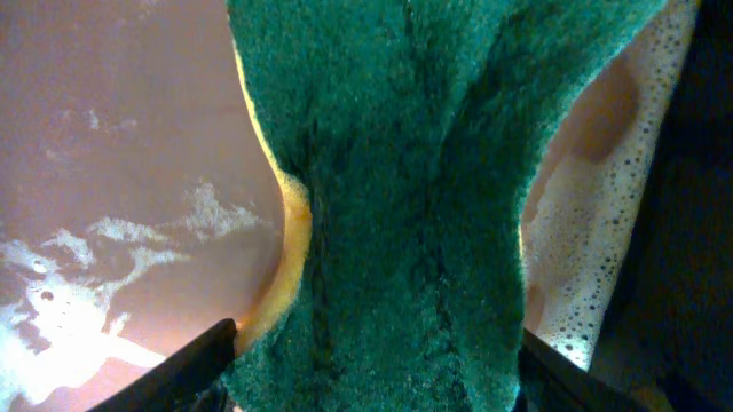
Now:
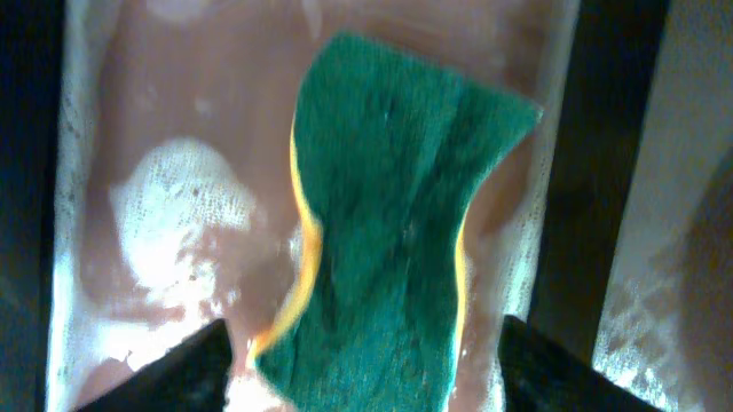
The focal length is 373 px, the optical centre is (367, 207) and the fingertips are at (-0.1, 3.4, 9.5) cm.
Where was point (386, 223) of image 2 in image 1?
[404, 174]
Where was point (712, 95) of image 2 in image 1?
out of view
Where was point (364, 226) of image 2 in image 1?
[367, 181]
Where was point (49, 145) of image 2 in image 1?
out of view
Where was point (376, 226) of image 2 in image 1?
[387, 179]
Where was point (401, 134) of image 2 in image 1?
[426, 10]
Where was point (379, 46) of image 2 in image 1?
out of view
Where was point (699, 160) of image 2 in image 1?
out of view
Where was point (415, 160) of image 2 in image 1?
[452, 60]
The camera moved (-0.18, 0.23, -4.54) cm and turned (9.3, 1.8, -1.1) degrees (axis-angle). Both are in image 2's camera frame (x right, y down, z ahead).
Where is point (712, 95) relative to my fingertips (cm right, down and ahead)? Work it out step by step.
Same point in image 1: out of view, so can't triangulate
Depth by eye: about 13.7 cm
Right of the camera: about 12.9 cm
Down from the camera: about -4.2 cm
From the fingertips = (right, down, depth) - fingertips = (12.9, -4.2, 13.7) - (-0.1, 3.4, 9.5) = (13.0, -7.6, 4.2) cm
Between the fingers? no
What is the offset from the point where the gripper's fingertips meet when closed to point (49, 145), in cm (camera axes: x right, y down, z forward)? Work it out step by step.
Same point in image 1: out of view, so can't triangulate
Depth by eye: about 13.0 cm
Right of the camera = (x - centre x) * depth / focal length = (49 - 367) * 13.0 / 373 = -11.1 cm
Down from the camera = (y - centre y) * depth / focal length = (145 - 207) * 13.0 / 373 = -2.2 cm
From the fingertips = (right, down, depth) - fingertips = (-11.1, -2.2, 13.0) - (-0.1, 3.4, 9.5) = (-11.0, -5.6, 3.5) cm
Between the fingers? no
